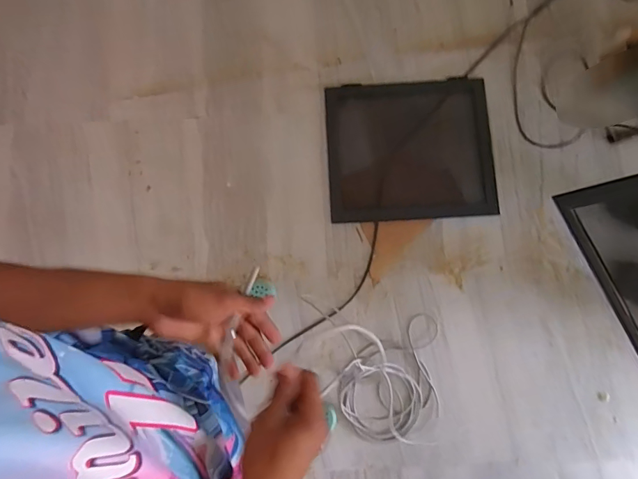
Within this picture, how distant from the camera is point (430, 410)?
1.371m

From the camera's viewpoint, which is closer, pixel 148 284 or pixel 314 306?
pixel 148 284

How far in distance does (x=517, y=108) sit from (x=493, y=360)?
0.926 m

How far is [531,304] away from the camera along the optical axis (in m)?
1.402

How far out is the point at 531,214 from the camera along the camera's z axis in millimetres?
1417

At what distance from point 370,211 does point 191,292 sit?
1.108m

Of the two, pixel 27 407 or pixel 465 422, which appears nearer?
pixel 27 407

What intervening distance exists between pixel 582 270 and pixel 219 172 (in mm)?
1324

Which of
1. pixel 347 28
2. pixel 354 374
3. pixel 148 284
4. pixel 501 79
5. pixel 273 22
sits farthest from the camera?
pixel 273 22

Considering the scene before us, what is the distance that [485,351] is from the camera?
1.414 metres

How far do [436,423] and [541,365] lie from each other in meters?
0.411

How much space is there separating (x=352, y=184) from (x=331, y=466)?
95.4 cm

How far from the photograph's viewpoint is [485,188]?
1438mm

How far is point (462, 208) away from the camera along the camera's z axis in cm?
143.0

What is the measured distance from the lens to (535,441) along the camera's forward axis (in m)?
1.334

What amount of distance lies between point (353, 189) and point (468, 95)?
589mm

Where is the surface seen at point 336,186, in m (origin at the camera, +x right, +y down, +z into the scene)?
(0.064, -0.190, 1.469)

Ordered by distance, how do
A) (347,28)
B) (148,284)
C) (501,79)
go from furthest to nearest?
(347,28) > (501,79) > (148,284)

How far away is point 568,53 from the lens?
1564 millimetres

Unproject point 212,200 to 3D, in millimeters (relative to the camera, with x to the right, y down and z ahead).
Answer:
(-395, -146, 1513)

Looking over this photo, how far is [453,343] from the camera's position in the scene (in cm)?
141.9

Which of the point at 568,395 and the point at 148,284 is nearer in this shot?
the point at 148,284

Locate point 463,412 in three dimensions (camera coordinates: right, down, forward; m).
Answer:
(0.492, 0.589, 1.383)
